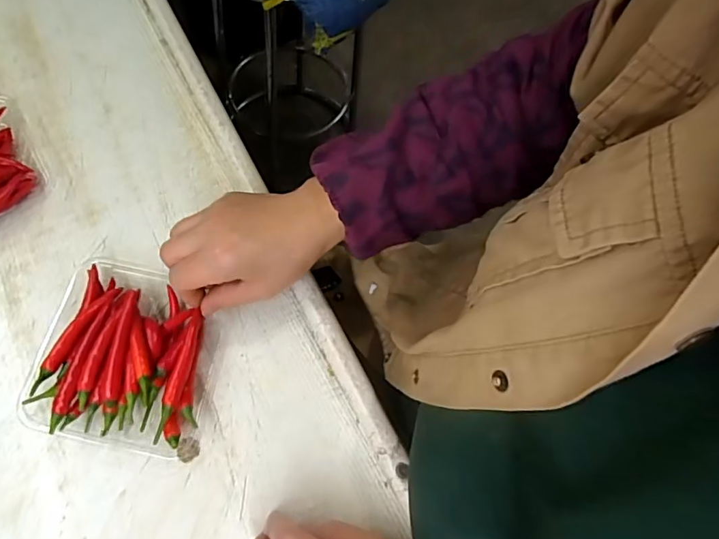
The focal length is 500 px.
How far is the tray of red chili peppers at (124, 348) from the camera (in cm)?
36.7
